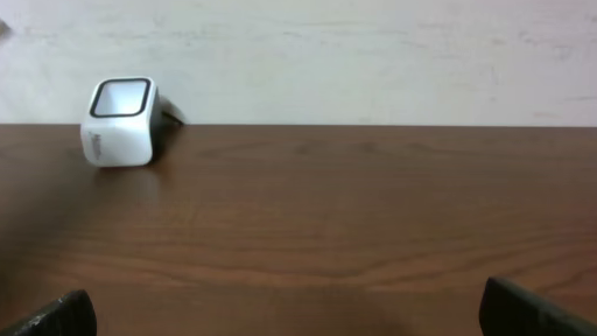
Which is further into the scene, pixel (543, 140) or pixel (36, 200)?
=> Pixel (543, 140).
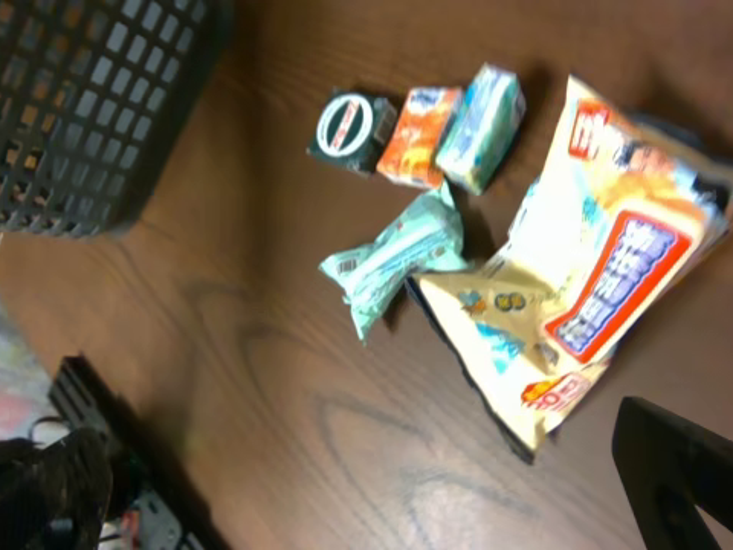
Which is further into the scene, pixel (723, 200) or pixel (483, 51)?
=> Pixel (483, 51).
